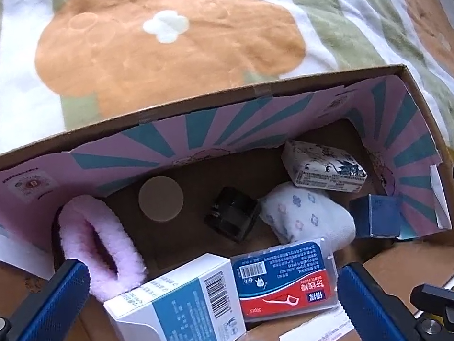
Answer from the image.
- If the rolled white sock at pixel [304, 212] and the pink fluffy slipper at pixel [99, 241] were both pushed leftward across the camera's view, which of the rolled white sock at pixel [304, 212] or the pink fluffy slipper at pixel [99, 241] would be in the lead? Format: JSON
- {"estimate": "the pink fluffy slipper"}
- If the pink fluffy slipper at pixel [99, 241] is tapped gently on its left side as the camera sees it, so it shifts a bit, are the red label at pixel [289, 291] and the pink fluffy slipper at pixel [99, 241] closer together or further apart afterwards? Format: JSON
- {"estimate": "closer together"}
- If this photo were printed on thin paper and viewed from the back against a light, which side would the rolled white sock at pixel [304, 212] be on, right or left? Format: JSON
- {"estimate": "left"}
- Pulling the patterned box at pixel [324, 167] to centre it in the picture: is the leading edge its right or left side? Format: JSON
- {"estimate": "left"}
